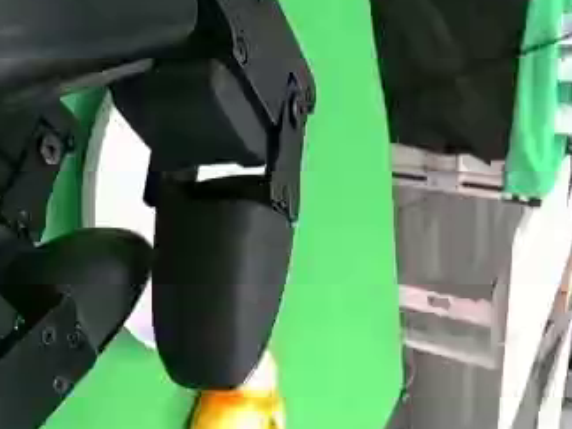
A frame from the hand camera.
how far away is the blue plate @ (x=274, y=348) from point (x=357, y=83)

I don't see any blue plate in this image.

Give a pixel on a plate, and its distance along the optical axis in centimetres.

(x=110, y=182), 33 centimeters

